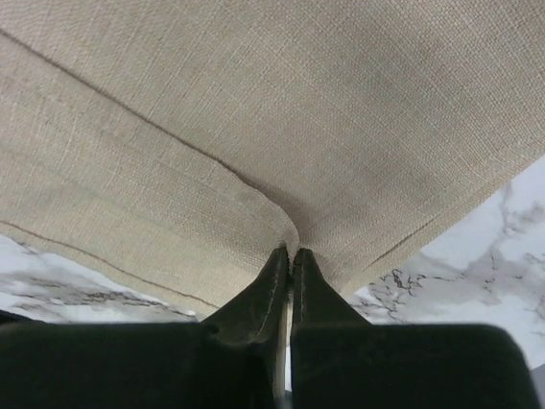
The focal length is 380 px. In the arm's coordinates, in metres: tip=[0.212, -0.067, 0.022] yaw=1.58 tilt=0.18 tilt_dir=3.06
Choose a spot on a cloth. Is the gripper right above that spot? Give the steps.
Cloth: at (197, 123)
Where the gripper would land: (294, 239)
Error right in the image ≈ -0.031 m
Error up in the image ≈ 0.053 m
Image right, in the arm's axes = (cos(yaw), sin(yaw)) = (cos(1.58), sin(1.58)) = (-0.009, 1.000)
Image up, in the arm's axes = (-sin(yaw), cos(yaw)) = (-1.000, -0.009)
Move = error right · image right + error up · image up = -0.031 · (-0.009, 1.000) + 0.053 · (-1.000, -0.009) = (-0.053, -0.031) m
Target = tip + move = (0.212, -0.067) + (-0.053, -0.031) = (0.159, -0.098) m
Length of the move = √((-0.053)² + (-0.031)²) = 0.061 m
Lined up (within 0.02 m)? 0.061 ≥ 0.02, so no
